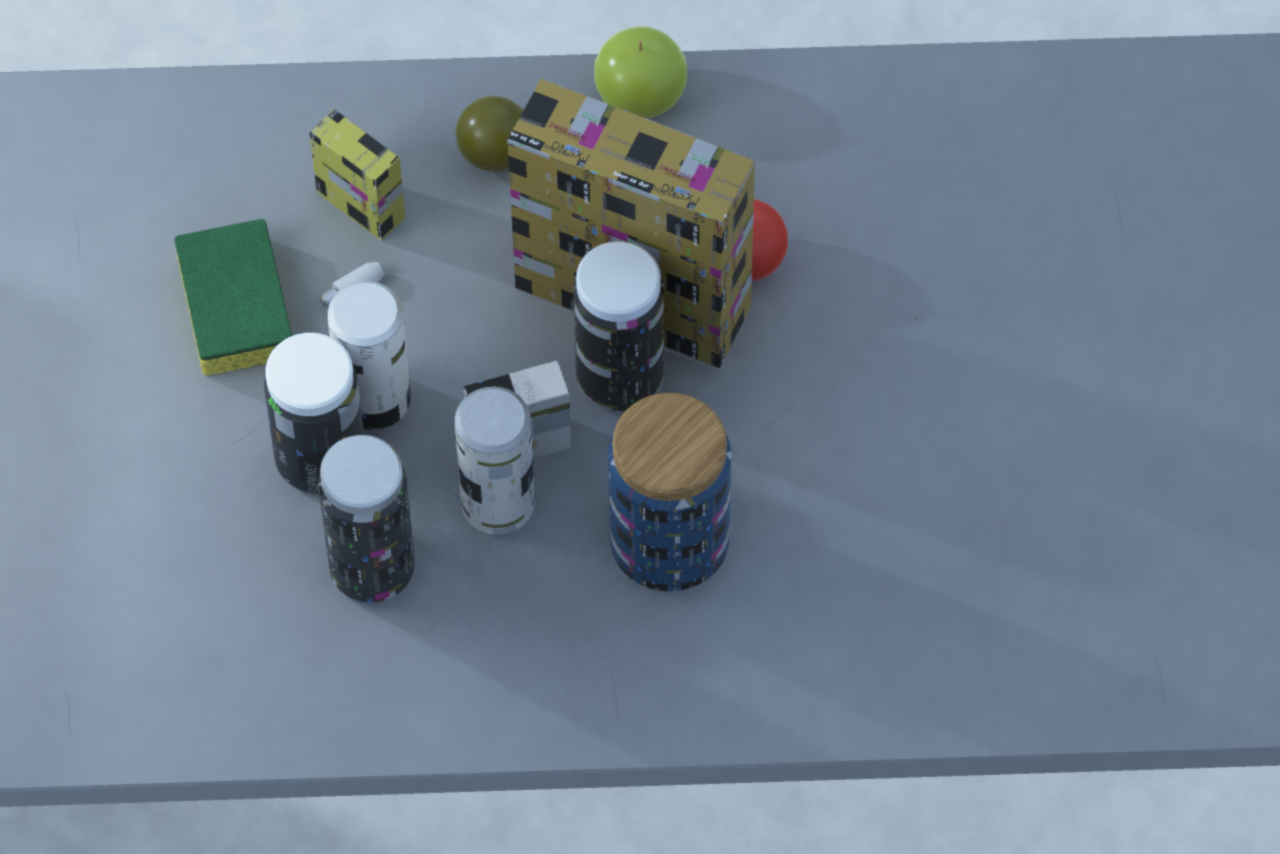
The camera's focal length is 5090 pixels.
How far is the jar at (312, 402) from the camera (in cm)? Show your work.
True size ~ 9.6 cm
Endpoints: (303, 333), (321, 461)
Size in the image = sqrt((321 - 303)**2 + (461 - 333)**2) = 129 px
Depth = focal length * true size / size in the image = 5090 * 9.6 / 129 = 378.8 cm
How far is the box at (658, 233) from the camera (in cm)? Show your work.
True size ~ 19.3 cm
Endpoints: (509, 176), (751, 269)
Size in the image = sqrt((751 - 509)**2 + (269 - 176)**2) = 259 px
Depth = focal length * true size / size in the image = 5090 * 19.3 / 259 = 379.3 cm
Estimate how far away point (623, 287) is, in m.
3.586
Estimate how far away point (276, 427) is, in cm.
360.4
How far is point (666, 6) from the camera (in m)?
4.763
